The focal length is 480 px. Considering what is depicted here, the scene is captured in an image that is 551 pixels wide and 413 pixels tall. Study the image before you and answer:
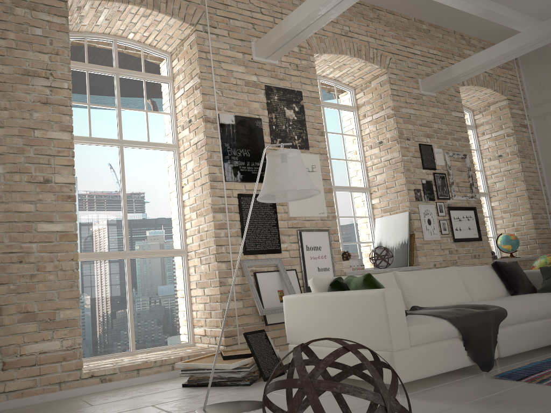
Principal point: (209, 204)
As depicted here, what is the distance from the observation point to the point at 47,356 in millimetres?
3993

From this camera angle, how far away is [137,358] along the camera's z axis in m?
4.73

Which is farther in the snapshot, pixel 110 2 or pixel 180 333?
pixel 180 333

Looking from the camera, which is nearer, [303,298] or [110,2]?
[303,298]

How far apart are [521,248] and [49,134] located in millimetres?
8166

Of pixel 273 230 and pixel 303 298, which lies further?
pixel 273 230

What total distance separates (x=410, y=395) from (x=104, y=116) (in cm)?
408

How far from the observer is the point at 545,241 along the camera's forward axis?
8.35 meters

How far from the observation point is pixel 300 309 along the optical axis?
382 cm

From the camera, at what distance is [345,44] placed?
264 inches

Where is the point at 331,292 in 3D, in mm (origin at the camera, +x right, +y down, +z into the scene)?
(905, 660, 3562)

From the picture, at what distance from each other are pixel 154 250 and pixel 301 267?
1.70 metres

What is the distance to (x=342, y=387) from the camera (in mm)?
1609

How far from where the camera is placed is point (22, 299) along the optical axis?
13.1 ft

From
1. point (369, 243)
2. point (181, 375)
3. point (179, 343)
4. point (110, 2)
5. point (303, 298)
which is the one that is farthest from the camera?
point (369, 243)

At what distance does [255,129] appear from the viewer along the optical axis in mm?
5568

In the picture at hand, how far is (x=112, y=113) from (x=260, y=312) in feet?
9.07

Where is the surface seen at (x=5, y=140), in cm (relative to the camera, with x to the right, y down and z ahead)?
(-177, -56, 418)

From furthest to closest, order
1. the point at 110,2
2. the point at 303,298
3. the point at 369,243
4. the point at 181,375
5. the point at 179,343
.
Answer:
the point at 369,243
the point at 179,343
the point at 110,2
the point at 181,375
the point at 303,298

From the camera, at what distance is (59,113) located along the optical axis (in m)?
4.47

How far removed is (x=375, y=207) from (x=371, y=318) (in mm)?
4321

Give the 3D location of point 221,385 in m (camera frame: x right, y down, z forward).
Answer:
(0.10, 1.46, 3.86)

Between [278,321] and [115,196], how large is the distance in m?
2.23
